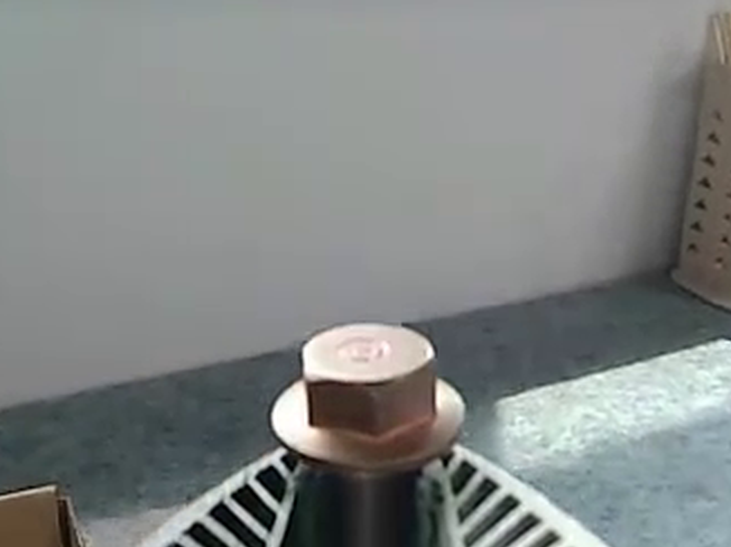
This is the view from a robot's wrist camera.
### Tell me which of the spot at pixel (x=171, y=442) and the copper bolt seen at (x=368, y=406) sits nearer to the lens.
the copper bolt seen at (x=368, y=406)

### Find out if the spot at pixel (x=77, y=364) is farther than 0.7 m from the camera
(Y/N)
N

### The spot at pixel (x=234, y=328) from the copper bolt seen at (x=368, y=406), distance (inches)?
approximately 18.3 in

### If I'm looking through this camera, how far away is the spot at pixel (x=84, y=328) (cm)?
approximately 52.7 cm

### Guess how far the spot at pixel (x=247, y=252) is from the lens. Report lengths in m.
approximately 0.555 m

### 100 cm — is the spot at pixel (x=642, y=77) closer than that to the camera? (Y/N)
Y

